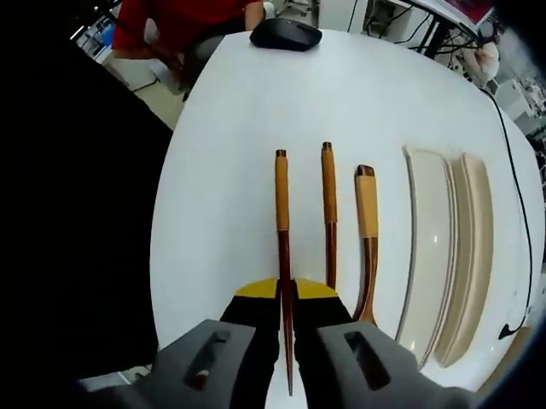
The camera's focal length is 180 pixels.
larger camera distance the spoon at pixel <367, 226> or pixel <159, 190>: pixel <159, 190>
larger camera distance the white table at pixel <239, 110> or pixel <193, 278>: the white table at pixel <239, 110>
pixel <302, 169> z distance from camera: 14 centimetres
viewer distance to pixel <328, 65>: 16 centimetres
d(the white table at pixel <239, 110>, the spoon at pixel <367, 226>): 15 centimetres
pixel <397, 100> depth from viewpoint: 15 centimetres
